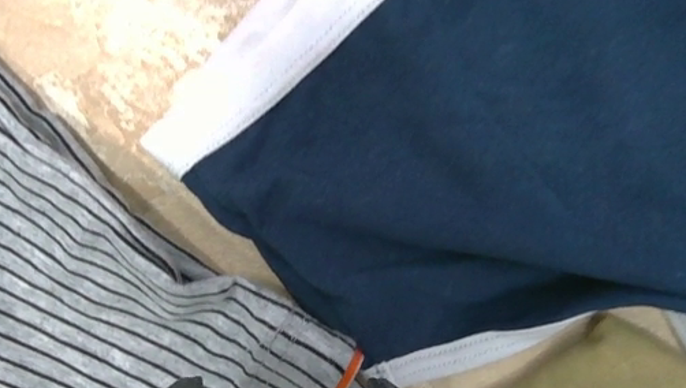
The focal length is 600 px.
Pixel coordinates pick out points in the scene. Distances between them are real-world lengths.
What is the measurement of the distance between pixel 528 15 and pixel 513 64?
13 millimetres

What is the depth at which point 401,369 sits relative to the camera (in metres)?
0.171

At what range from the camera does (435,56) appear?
0.541 ft

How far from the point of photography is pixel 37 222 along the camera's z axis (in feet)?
0.555

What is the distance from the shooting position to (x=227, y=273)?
173 millimetres

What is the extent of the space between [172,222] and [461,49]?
94 mm

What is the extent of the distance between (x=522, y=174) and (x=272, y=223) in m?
0.070

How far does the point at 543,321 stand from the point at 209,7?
127 millimetres

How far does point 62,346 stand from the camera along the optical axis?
173 millimetres

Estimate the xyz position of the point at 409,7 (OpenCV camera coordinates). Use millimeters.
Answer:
(17, -50, 164)

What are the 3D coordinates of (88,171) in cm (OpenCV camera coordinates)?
(-7.4, -0.7, 16.8)

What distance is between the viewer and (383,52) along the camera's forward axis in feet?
0.541

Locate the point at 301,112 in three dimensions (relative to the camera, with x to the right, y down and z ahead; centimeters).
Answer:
(-1.2, -2.2, 16.5)

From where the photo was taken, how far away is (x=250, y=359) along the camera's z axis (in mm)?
174

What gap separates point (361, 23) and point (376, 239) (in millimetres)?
59

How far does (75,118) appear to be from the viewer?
0.551 feet

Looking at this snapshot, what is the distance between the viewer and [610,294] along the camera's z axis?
0.168 meters

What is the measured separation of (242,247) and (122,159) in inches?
1.71
